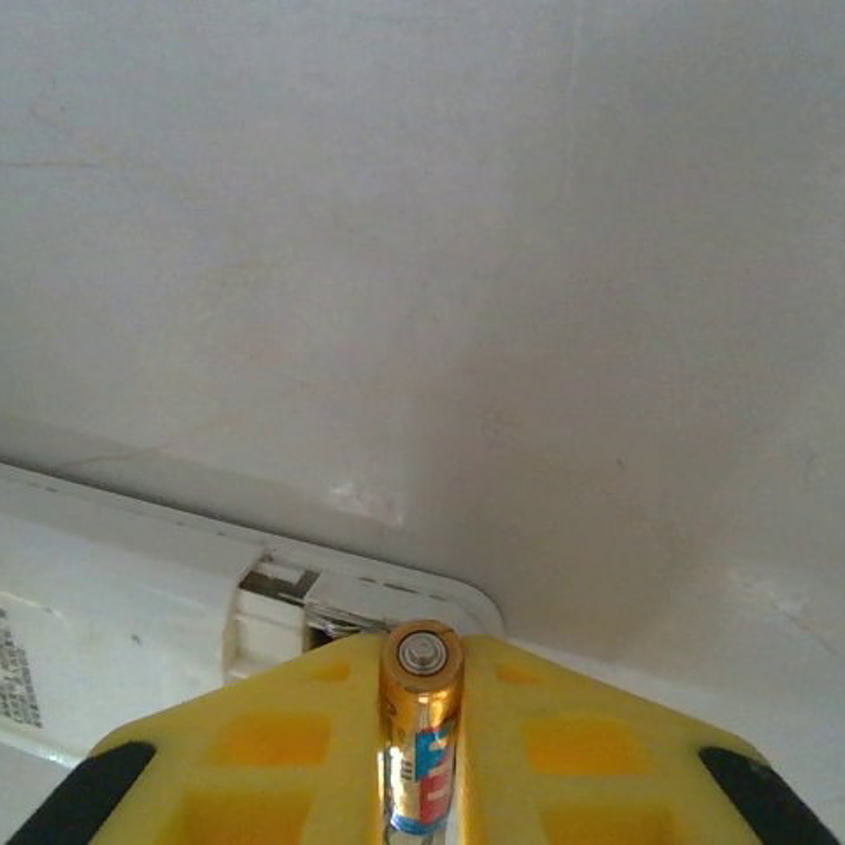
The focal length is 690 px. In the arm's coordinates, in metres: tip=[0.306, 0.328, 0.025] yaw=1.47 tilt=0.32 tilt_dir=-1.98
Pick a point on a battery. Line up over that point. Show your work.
Battery: pixel (421, 659)
Spot straight below the gripper: (425, 669)
Gap right in the picture ≈ 0.003 m
Gap up in the picture ≈ 0.011 m
Picture right, in the arm's axes = (cos(yaw), sin(yaw)) = (cos(1.47), sin(1.47)) = (0.101, 0.995)
Picture up, in the arm's axes = (-sin(yaw), cos(yaw)) = (-0.995, 0.101)
Move = gap right × picture right + gap up × picture up = 0.003 × (0.101, 0.995) + 0.011 × (-0.995, 0.101) = (-0.011, 0.004) m
Goal = tip + move = (0.306, 0.328) + (-0.011, 0.004) = (0.295, 0.332) m
Length of the move = √((-0.011)² + 0.004²) = 0.012 m
Lined up before the move (within 0.02 m)? 0.012 < 0.02, so yes
